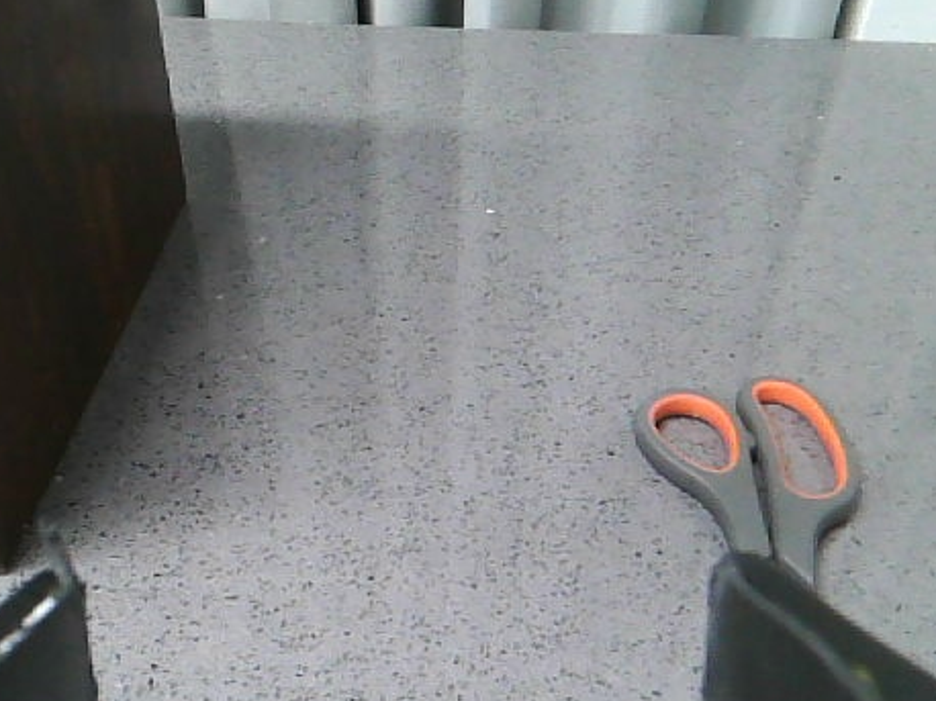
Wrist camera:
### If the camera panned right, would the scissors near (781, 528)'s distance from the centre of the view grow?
no

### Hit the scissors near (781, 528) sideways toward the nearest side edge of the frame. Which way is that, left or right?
right

